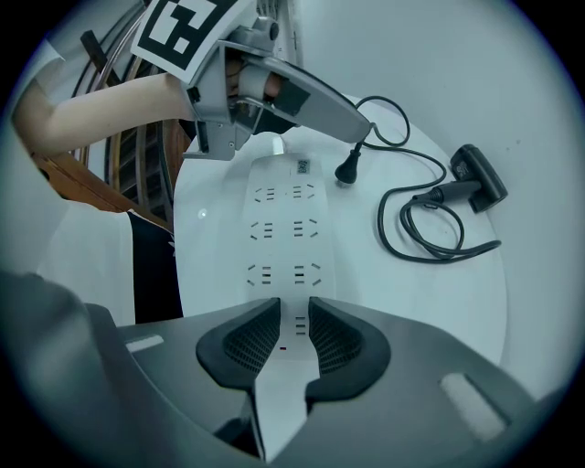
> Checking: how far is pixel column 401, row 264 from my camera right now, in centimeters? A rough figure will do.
I'd estimate 13 centimeters.
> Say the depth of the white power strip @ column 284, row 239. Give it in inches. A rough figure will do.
Somewhere near 5 inches.
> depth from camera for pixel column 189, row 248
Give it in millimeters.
Estimated at 158 millimeters.
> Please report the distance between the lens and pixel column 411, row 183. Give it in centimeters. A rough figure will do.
17 centimeters from the camera.
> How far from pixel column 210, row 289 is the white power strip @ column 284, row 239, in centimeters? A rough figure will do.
Roughly 11 centimeters in a straight line.
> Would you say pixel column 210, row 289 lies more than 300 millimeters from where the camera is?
No.
